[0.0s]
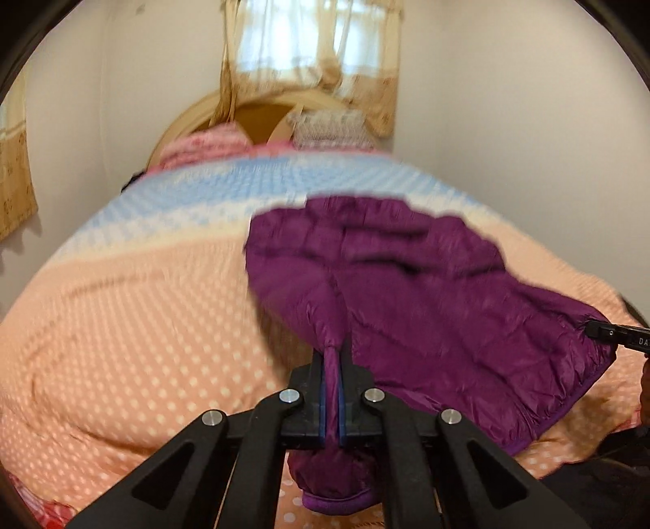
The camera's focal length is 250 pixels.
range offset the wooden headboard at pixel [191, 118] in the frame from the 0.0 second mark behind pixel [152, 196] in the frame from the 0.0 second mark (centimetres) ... 63.8
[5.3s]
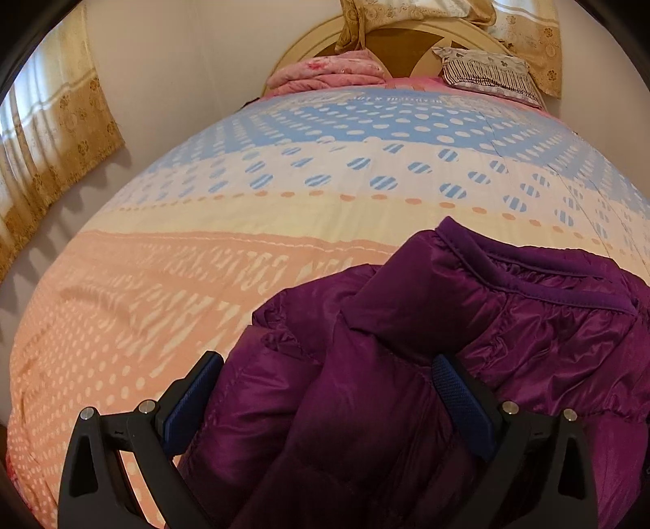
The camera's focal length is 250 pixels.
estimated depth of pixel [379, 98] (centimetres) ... 57.9
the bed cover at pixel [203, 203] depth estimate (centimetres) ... 27.8
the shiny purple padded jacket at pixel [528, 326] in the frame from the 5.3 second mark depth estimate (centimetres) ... 8.4
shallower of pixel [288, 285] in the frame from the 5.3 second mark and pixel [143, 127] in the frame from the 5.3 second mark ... pixel [288, 285] in the frame from the 5.3 second mark
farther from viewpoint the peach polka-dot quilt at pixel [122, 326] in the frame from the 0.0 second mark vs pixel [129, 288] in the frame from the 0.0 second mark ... pixel [129, 288] in the frame from the 0.0 second mark
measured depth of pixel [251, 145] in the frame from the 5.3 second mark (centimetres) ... 40.2
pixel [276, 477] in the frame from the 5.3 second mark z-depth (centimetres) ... 6.2
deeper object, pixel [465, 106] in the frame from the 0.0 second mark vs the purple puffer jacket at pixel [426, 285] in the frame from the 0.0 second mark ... pixel [465, 106] in the frame from the 0.0 second mark
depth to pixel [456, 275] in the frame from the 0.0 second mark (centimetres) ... 31.5
